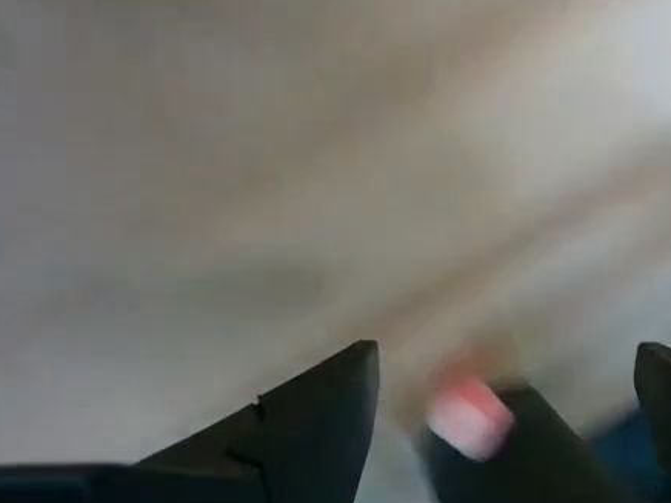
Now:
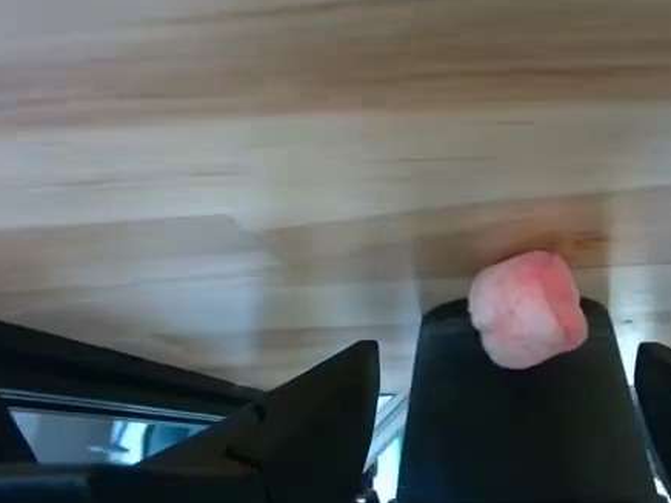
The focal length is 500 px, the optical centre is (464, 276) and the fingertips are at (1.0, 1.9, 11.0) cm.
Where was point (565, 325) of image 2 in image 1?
[493, 417]
